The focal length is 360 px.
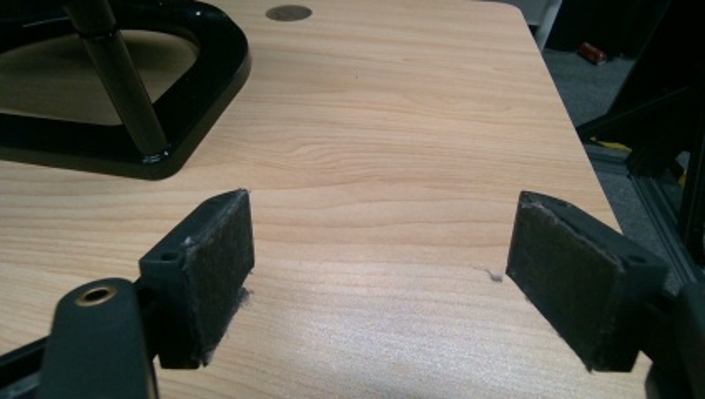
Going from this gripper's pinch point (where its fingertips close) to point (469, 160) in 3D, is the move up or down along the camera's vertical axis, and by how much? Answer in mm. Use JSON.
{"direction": "up", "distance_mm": 30}

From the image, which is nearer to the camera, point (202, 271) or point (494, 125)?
point (202, 271)

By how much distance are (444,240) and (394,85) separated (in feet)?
0.491

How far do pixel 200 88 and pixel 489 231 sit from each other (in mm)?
207

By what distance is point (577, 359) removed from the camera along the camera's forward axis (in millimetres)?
138

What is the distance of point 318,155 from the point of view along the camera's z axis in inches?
8.65

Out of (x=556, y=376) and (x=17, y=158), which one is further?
(x=17, y=158)

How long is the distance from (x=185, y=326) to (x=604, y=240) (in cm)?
8.3

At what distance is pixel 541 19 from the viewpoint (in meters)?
1.460

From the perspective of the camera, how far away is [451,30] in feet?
1.177

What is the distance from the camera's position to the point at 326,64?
0.304 metres

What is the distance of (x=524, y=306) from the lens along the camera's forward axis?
0.153 metres

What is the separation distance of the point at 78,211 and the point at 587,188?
276 millimetres

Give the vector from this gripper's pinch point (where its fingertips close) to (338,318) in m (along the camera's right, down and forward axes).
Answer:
(-0.014, 0.042, 0.036)

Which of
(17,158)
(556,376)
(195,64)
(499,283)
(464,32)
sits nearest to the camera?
(556,376)

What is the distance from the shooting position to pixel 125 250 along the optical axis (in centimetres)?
16.9

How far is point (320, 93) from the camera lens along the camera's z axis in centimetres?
27.0

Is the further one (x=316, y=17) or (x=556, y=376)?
(x=316, y=17)

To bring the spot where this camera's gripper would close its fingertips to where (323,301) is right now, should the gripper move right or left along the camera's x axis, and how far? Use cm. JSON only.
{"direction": "left", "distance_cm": 2.1}

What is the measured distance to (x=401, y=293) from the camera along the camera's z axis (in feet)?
0.513

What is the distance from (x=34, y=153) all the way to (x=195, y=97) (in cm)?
9.4

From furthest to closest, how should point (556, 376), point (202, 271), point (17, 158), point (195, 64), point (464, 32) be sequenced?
point (464, 32) > point (195, 64) > point (17, 158) > point (556, 376) > point (202, 271)

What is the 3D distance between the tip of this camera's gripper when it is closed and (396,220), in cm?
7.4

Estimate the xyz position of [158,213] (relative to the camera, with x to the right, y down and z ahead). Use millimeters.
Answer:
(-99, 7, 185)

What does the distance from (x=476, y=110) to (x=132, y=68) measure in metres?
0.213

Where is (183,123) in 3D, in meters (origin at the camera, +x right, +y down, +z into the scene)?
(-0.102, -0.046, 0.218)

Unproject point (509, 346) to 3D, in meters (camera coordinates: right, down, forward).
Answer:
(0.062, 0.058, 0.141)
